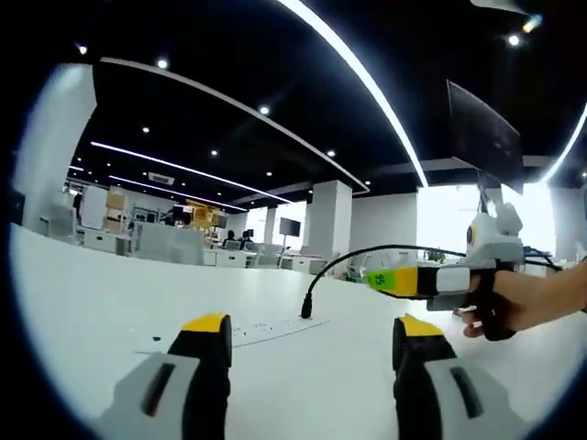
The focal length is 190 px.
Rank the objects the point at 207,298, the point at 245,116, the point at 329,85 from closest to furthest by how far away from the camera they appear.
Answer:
the point at 207,298 → the point at 329,85 → the point at 245,116

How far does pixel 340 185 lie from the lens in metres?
4.433

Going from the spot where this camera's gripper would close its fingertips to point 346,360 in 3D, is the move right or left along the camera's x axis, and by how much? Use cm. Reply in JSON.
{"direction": "right", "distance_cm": 4.4}

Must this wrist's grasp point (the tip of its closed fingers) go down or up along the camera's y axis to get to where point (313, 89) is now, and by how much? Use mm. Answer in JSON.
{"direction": "up", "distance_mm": 1849}

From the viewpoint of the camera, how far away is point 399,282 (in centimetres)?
16.4

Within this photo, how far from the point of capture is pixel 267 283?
0.578 metres

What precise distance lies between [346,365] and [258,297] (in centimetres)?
28.2

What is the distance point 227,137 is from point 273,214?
3222 mm

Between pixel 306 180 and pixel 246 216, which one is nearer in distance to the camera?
pixel 306 180

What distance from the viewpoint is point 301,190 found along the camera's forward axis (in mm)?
5739

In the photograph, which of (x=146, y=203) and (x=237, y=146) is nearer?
(x=237, y=146)

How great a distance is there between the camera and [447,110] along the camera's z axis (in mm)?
1865

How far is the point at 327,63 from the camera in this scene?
1646mm

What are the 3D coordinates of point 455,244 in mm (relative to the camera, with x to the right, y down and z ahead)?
(3374, 429, 3486)

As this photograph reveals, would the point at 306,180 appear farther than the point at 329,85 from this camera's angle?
Yes

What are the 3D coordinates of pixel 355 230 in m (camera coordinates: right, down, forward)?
(1.372, 0.144, 5.539)

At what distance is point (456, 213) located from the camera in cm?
357.5

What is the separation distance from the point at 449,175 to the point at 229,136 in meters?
4.826

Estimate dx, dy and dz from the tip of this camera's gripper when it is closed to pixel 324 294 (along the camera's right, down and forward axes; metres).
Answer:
(0.046, 0.141, 0.388)

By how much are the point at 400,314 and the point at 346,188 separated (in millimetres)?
4460

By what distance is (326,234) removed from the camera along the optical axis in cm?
424.1

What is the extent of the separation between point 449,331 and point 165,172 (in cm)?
613.5

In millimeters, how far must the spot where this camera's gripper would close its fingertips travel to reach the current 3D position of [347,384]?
99

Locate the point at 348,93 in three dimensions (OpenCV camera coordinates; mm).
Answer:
(528, -1766, 2096)

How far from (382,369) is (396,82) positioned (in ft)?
8.818

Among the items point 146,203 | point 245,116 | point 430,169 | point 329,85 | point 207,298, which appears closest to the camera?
point 207,298

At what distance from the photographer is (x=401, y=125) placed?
6.778ft
